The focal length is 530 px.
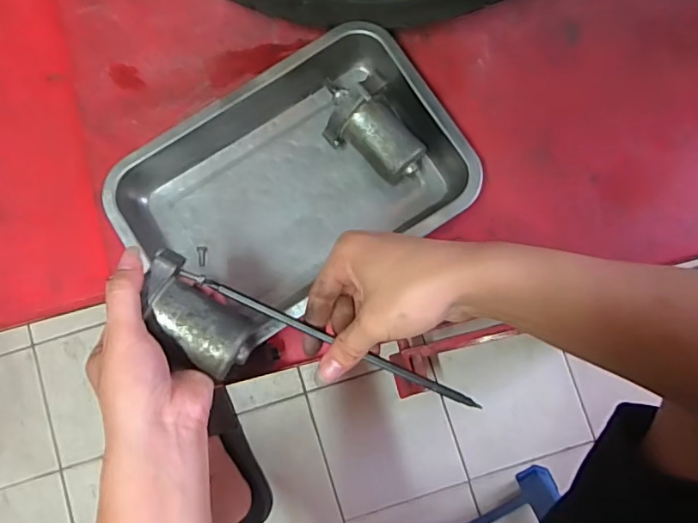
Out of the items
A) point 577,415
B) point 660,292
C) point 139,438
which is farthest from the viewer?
point 577,415

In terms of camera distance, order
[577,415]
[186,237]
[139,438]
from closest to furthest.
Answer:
[139,438], [186,237], [577,415]

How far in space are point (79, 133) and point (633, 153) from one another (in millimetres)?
549

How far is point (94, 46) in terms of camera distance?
55.0cm

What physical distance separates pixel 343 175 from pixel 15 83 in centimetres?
35.7

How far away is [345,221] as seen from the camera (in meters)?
0.512

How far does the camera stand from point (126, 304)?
0.341 meters

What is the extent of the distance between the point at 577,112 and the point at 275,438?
613 mm

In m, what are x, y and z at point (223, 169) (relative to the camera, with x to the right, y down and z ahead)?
(-0.126, -0.091, 0.529)

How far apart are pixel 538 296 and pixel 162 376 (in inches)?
9.28

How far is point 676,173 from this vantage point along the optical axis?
50.8cm

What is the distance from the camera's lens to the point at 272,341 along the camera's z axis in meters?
0.483

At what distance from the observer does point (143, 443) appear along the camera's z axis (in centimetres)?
31.7

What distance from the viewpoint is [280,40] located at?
1.790 feet

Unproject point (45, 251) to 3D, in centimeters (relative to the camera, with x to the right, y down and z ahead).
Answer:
(-30.3, -1.0, 53.0)

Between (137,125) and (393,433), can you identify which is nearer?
(137,125)

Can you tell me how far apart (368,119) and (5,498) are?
0.818 m

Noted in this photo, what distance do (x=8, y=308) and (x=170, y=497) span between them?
330 mm

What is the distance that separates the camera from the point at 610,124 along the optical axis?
20.55 inches

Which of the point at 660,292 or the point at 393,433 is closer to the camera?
the point at 660,292

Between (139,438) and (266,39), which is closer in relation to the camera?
(139,438)

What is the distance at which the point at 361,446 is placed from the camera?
2.627ft

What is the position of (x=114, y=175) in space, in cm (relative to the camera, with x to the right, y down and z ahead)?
(-21.2, -7.8, 47.9)
